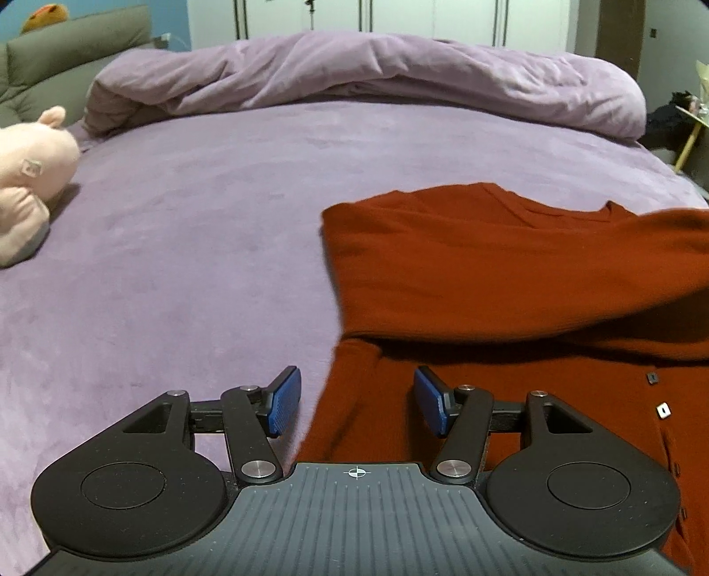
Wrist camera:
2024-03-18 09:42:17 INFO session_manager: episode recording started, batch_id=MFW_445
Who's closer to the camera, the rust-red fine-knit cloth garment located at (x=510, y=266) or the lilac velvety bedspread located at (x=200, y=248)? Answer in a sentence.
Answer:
Comparing the rust-red fine-knit cloth garment located at (x=510, y=266) with the lilac velvety bedspread located at (x=200, y=248), the nearer to the camera is the rust-red fine-knit cloth garment.
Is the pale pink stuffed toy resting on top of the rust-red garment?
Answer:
No, it is not.
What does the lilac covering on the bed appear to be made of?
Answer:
Soft, plush fabric
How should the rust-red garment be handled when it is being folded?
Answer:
Grasp it gently by its edges and avoid pulling on the buttons.
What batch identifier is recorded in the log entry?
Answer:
MFW_445
